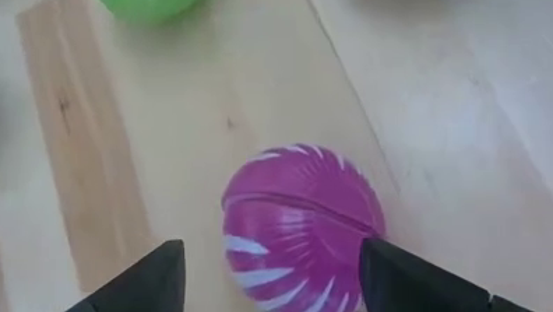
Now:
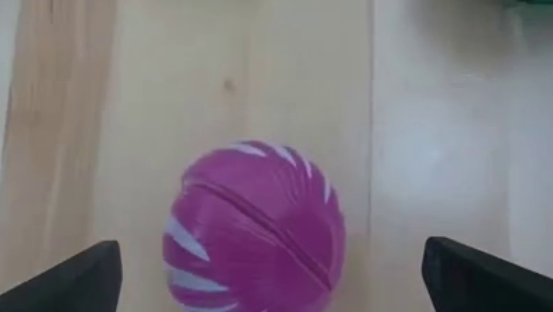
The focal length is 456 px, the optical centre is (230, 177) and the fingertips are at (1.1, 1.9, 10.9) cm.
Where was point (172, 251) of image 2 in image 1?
[236, 260]
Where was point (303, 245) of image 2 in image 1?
[342, 210]
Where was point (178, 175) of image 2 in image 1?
[218, 203]
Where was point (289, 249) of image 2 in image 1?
[332, 218]
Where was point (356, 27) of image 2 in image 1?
[311, 34]
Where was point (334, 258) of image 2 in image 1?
[373, 213]
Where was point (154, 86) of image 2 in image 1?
[171, 150]
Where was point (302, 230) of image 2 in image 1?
[335, 199]
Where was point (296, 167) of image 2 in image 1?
[309, 154]
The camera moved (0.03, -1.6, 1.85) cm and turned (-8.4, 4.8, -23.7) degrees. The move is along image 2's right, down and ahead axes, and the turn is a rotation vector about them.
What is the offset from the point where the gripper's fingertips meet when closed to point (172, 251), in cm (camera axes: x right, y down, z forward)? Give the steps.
Match in image 1: (236, 260)
Lens distortion: small
Corrected for the turn = (236, 260) rotated by (8.4, -4.8, 23.7) degrees = (179, 182)
Parallax in y = 182 - 251 = -69 px
Pixels from centre = 182 - 177 = 5 px
Depth = (focal length * move down - pixels from centre * move ahead) / parallax = (456 * (-1.6) - 5 * 1.85) / (-69) = (-729.6 - 9.25) / (-69) = -738.85 / (-69) = 10.7 cm
Right of the camera = (x - centre x) * depth / focal length = (172 - 230) * 10.7 / 456 = -1.4 cm
Down from the camera = (y - centre y) * depth / focal length = (251 - 177) * 10.7 / 456 = 1.7 cm
Offset = (right, down, depth) - fingertips = (-1.4, 1.7, 10.7) - (1.1, 1.9, 10.9) = (-2.5, -0.2, -0.2) cm
Between the fingers? maybe
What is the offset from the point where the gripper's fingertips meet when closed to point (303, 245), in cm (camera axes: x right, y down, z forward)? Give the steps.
Match in image 1: (342, 210)
Lens distortion: small
Corrected for the turn = (342, 210) rotated by (8.4, -4.8, 23.7) degrees = (294, 179)
Parallax in y = 179 - 245 = -66 px
Pixels from centre = 179 - 177 = 2 px
Depth = (focal length * move down - pixels from centre * move ahead) / parallax = (456 * (-1.6) - 2 * 1.85) / (-66) = (-729.6 - 3.7) / (-66) = -733.3 / (-66) = 11.1 cm
Right of the camera = (x - centre x) * depth / focal length = (303 - 230) * 11.1 / 456 = 1.8 cm
Down from the camera = (y - centre y) * depth / focal length = (245 - 177) * 11.1 / 456 = 1.7 cm
Offset = (right, down, depth) - fingertips = (1.8, 1.7, 11.1) - (1.1, 1.9, 10.9) = (0.7, -0.2, 0.2) cm
Between the fingers? yes
